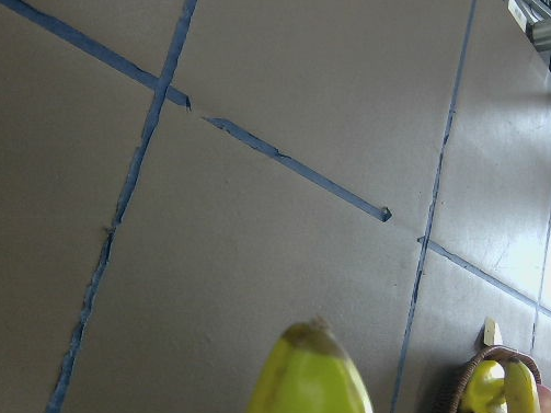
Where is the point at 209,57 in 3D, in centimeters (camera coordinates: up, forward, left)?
(11.5, 39.1, 5.1)

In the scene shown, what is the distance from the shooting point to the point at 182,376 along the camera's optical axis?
38.3 centimetres

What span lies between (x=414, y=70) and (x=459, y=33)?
128 mm

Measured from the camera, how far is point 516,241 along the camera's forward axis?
0.817 meters

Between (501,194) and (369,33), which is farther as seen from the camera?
(501,194)

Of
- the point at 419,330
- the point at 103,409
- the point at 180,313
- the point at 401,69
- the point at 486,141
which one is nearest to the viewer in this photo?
the point at 103,409

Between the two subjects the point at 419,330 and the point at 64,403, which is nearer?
the point at 64,403

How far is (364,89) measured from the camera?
1.737ft

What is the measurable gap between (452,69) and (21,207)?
1.811 feet

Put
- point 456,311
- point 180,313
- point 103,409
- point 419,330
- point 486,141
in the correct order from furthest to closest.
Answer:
point 486,141
point 456,311
point 419,330
point 180,313
point 103,409

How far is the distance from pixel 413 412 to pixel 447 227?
22.9cm

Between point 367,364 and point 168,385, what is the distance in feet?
0.814

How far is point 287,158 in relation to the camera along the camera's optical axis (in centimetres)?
45.4

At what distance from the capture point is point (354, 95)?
518mm

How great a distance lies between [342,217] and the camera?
0.510 m

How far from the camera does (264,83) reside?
43.2 cm

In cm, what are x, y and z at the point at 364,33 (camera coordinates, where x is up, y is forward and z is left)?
(17.9, 52.7, -9.2)

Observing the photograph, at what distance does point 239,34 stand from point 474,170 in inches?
17.15

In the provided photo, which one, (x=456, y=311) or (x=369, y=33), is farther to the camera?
(x=456, y=311)

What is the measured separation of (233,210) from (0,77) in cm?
19.4

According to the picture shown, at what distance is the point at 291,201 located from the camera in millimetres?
459

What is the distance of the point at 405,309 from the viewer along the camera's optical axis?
597 mm

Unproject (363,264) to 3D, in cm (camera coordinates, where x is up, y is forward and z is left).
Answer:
(-6.0, 53.7, -9.1)
